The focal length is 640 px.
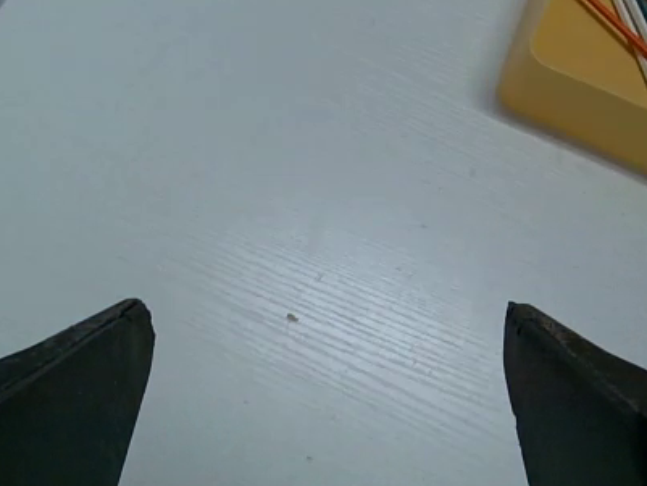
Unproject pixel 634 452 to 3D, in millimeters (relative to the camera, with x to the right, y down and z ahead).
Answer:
(40, 27, 79)

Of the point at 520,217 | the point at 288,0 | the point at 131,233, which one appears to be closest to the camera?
the point at 131,233

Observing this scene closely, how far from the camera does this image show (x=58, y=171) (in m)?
0.39

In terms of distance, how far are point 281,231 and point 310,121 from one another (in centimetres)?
7.7

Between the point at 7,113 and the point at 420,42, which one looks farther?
the point at 420,42

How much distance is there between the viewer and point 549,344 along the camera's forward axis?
0.11 metres

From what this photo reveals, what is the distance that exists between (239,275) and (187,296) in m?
0.03

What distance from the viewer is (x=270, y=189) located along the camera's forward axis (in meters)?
0.40

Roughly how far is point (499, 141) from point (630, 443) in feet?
1.20

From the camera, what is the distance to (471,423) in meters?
0.37

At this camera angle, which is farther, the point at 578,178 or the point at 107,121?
the point at 578,178

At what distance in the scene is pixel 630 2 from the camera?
466 mm

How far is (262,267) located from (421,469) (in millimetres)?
149

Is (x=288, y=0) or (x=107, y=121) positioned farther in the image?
(x=288, y=0)

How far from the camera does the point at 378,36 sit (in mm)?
437

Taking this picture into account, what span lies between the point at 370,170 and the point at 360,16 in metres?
0.12

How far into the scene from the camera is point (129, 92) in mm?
405

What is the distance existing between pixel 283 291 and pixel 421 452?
0.403ft

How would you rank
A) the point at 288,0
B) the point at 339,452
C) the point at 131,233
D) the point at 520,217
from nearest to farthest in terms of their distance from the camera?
the point at 339,452, the point at 131,233, the point at 520,217, the point at 288,0

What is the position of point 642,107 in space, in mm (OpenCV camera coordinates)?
(194, -82, 375)

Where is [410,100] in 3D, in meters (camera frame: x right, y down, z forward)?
(0.059, -0.096, 0.425)

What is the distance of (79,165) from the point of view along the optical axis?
0.39m

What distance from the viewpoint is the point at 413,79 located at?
0.43m
